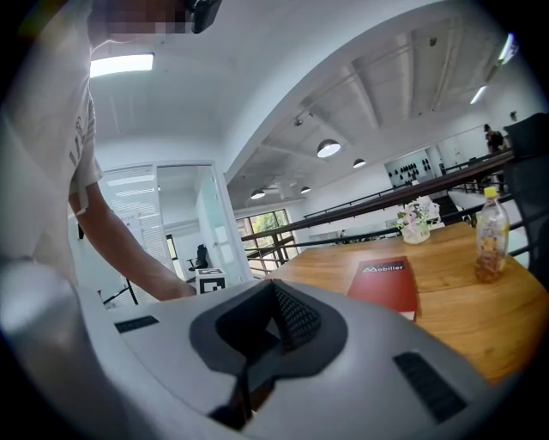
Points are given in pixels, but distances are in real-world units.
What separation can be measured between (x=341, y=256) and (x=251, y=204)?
17.486 ft

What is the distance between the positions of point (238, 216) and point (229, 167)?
3.873 m

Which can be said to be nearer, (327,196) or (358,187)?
(358,187)

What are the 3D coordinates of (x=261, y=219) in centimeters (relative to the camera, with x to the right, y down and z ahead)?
(-78.6, 7.6, 709.8)

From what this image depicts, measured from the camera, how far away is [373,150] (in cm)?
470.9

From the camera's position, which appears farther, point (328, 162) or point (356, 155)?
point (328, 162)

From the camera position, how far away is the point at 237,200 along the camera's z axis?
17.439ft

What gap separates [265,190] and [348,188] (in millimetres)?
4477

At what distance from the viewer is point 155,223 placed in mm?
1361

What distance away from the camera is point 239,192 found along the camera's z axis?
5.412 meters

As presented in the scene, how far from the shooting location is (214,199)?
2.131 meters

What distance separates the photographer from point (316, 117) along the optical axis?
297.3 cm

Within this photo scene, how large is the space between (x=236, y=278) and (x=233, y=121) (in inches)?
105.66

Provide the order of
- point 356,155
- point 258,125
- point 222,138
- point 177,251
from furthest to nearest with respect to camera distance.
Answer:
point 356,155 → point 177,251 → point 222,138 → point 258,125

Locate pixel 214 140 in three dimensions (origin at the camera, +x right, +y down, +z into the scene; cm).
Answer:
(-118.7, -150.1, 215.1)

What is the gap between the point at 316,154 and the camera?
213.44 inches

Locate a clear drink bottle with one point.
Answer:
[491,235]

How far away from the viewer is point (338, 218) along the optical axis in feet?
3.180
